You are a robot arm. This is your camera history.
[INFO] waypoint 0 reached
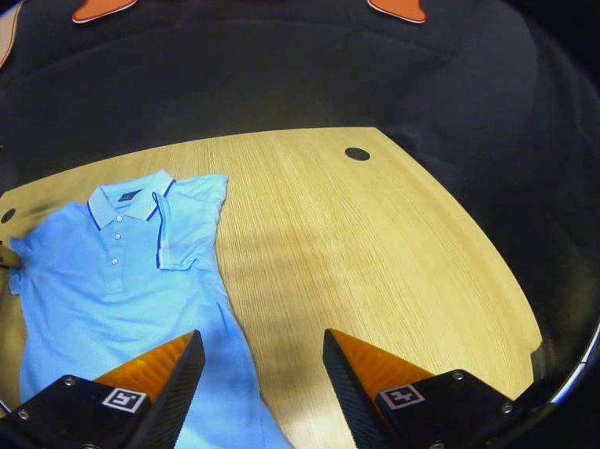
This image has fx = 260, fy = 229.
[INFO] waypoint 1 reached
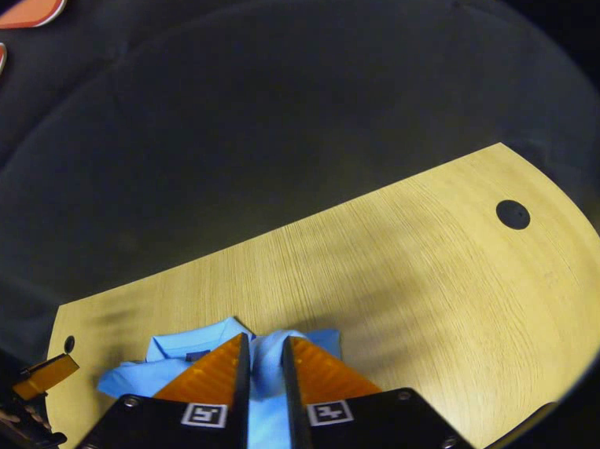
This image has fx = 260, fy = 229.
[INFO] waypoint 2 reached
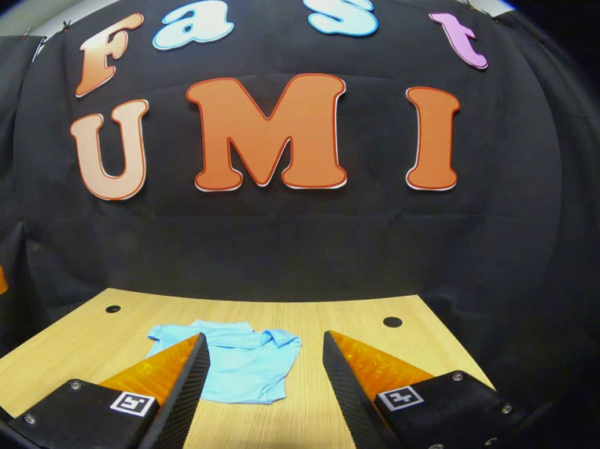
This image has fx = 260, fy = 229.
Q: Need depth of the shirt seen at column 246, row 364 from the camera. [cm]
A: 40.7 centimeters
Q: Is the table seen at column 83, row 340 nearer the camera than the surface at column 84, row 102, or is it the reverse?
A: The table seen at column 83, row 340
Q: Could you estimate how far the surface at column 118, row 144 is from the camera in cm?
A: 50.8 centimeters
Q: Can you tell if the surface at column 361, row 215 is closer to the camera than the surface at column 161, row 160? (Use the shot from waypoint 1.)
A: No
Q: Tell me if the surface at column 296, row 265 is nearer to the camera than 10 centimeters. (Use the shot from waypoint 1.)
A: No
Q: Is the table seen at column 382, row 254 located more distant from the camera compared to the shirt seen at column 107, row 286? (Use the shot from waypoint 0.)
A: Yes
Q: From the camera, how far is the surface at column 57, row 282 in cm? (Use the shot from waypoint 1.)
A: 28.2 centimeters
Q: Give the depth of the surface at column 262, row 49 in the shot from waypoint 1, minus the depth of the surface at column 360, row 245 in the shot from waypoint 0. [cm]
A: -18.8 centimeters
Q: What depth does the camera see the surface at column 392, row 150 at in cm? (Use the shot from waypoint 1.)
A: 26.3 centimeters
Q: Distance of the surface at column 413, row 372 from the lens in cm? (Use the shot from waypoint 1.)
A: 17.4 centimeters
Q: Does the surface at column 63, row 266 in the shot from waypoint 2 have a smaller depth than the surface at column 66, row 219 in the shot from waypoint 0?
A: No
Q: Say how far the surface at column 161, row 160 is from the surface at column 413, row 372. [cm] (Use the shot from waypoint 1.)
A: 31.4 centimeters
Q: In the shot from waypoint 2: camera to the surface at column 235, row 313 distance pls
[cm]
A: 61.9 centimeters
